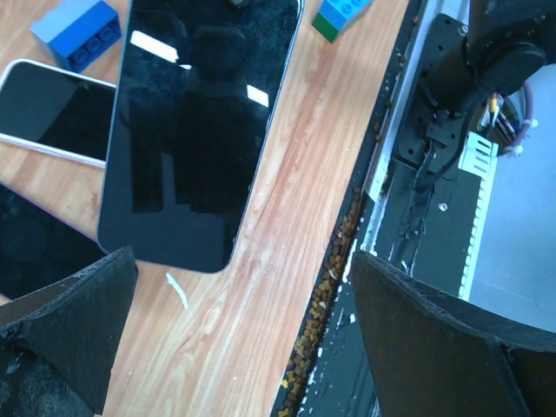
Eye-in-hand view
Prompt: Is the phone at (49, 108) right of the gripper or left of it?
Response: left

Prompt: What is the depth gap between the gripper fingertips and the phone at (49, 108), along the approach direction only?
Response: 18.6 centimetres

